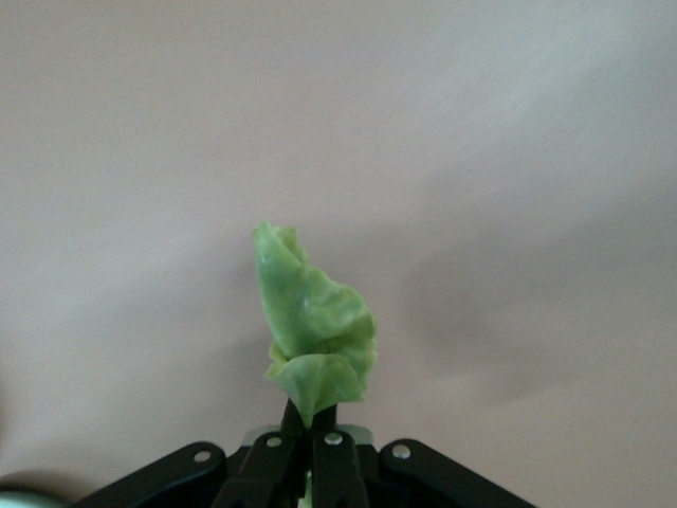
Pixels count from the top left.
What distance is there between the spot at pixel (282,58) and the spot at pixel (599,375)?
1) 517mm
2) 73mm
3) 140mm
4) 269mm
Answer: 4
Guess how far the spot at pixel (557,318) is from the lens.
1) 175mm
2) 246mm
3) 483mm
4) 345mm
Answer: 2
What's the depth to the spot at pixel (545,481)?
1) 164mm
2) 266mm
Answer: 2
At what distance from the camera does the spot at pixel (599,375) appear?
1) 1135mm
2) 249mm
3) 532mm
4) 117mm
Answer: 2
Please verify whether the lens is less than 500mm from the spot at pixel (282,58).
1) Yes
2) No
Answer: 1
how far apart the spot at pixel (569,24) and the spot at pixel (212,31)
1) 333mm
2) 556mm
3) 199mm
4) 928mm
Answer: 3
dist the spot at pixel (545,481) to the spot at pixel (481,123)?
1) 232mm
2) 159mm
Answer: 1
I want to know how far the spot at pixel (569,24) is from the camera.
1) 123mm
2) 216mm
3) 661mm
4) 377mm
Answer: 2
